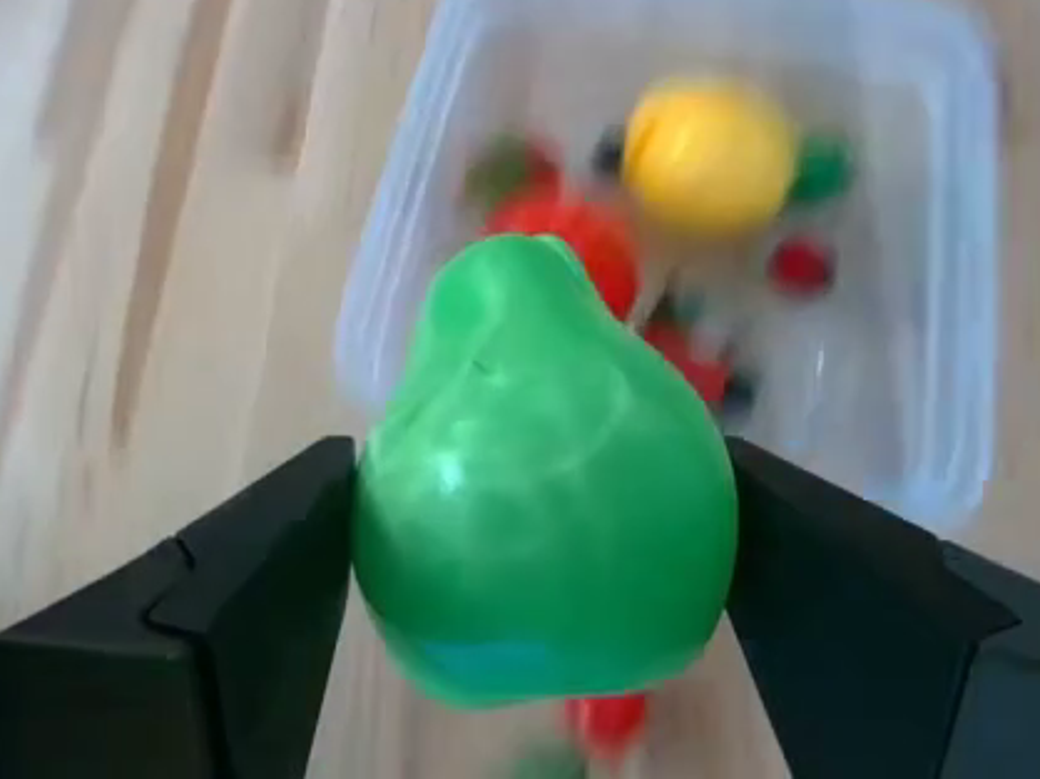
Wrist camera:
**If this photo were mirrored by mistake, on which side of the yellow fruit at <710, 135> would the green toy pear appear, right or left?**
Right

**With x set to the green toy pear's center column, would img[:, x:] contain the yellow fruit at <710, 135>'s center?**
Yes

**To get the yellow fruit at <710, 135> sharp after focusing on the green toy pear, would the focus have to move farther out?**
Yes

**Moving straight from the camera at a steady speed, which of the red tomato at <605, 720> or the green toy pear would be reached later?**
The red tomato

